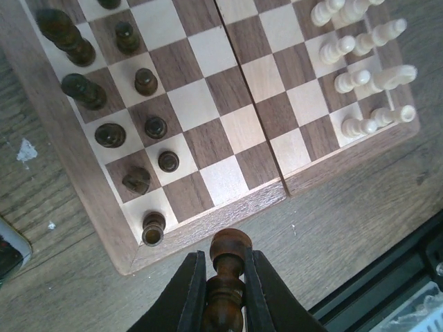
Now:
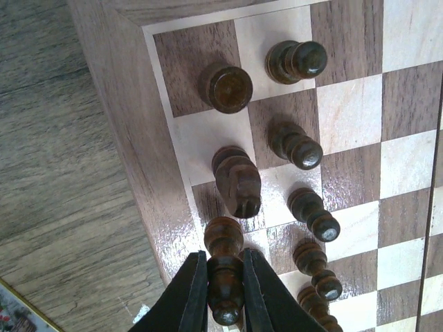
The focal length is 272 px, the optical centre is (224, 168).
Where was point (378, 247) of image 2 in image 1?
[187, 36]
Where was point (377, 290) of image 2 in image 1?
[204, 78]
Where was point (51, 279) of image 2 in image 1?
out of view
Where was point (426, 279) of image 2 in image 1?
[243, 66]
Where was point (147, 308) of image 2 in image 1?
[28, 142]
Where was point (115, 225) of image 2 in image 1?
out of view
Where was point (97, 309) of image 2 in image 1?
out of view
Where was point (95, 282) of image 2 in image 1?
out of view
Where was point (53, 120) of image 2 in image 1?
out of view
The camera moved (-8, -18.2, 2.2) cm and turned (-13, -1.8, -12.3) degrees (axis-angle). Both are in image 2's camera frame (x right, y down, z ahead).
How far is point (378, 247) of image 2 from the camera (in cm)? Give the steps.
Same point in image 1: (187, 36)
Lens distortion: small
Corrected for the turn = (187, 36) rotated by (13, 1.8, 12.3) degrees = (231, -56)
Disparity in y = -56 - 247 = -303 px
Pixels from centre = -56 - 168 = -224 px
Depth = (focal length · move down - pixels from centre · move ahead) / disparity = (272 · (-18.2) - (-224) · 2.2) / (-303) = (-4950.4 - (-492.8)) / (-303) = -4457.6 / (-303) = 14.7 cm
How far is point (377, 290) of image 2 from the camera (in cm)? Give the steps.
Same point in image 1: (204, 78)
Lens distortion: small
Corrected for the turn = (204, 78) rotated by (13, 1.8, 12.3) degrees = (240, 2)
Disparity in y = 2 - 290 = -288 px
Pixels from centre = 2 - 168 = -166 px
Depth = (focal length · move down - pixels from centre · move ahead) / disparity = (272 · (-18.2) - (-166) · 2.2) / (-288) = (-4950.4 - (-365.2)) / (-288) = -4585.2 / (-288) = 15.9 cm
